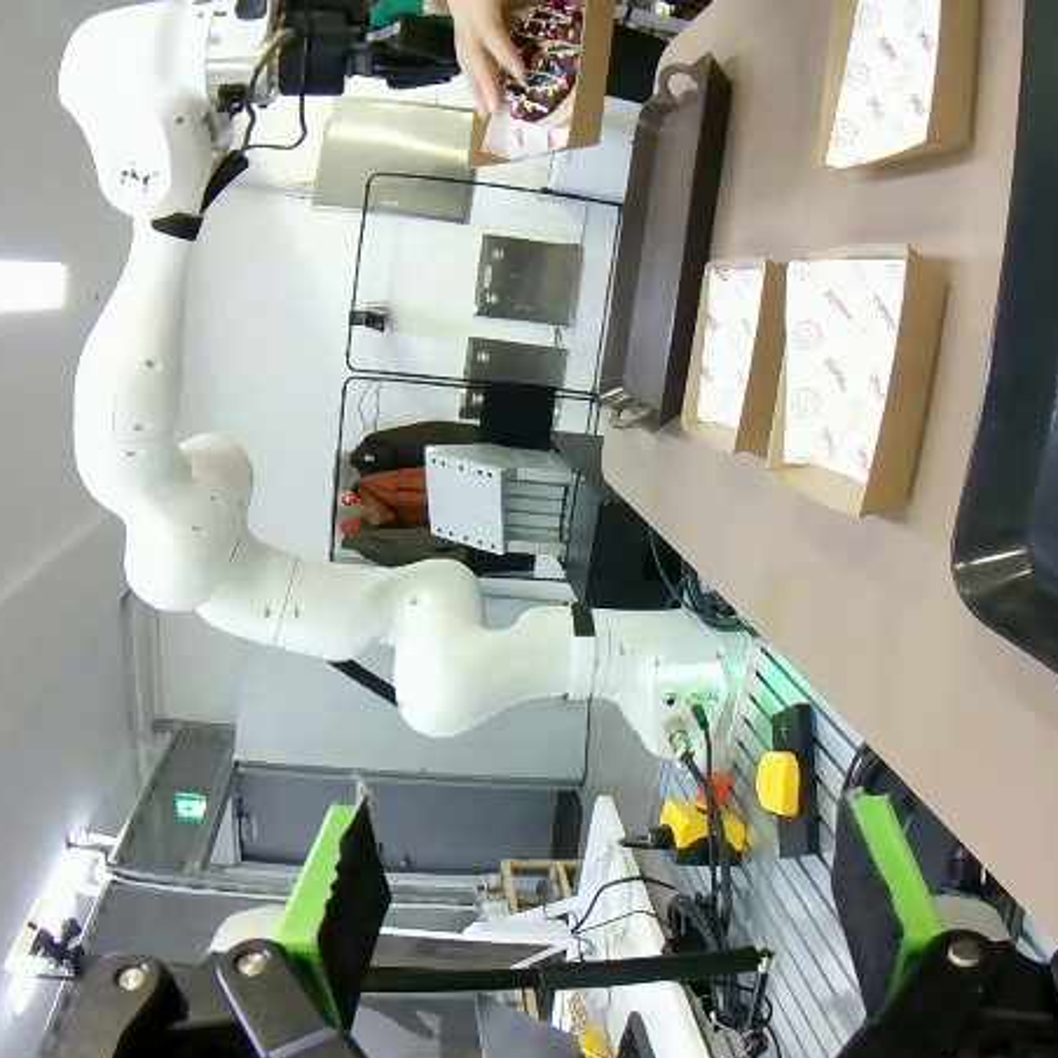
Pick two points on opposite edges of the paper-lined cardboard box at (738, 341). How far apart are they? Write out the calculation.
True span: about 14.9 cm
Opposite edges: (722, 447), (752, 258)
Span in pixels = sqrt((752 - 722)^2 + (447 - 258)^2) = 191 px
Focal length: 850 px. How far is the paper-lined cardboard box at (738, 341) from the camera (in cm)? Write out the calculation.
Distance from the camera = focal length * true span / span in pixels = 850 * 14.9 / 191 = 66.3 cm
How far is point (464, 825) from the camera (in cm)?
481.9
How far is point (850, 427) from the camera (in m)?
0.49
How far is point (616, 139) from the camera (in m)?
3.81
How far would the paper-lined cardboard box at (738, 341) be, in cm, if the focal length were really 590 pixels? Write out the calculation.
Distance from the camera = focal length * true span / span in pixels = 590 * 14.9 / 191 = 46.0 cm
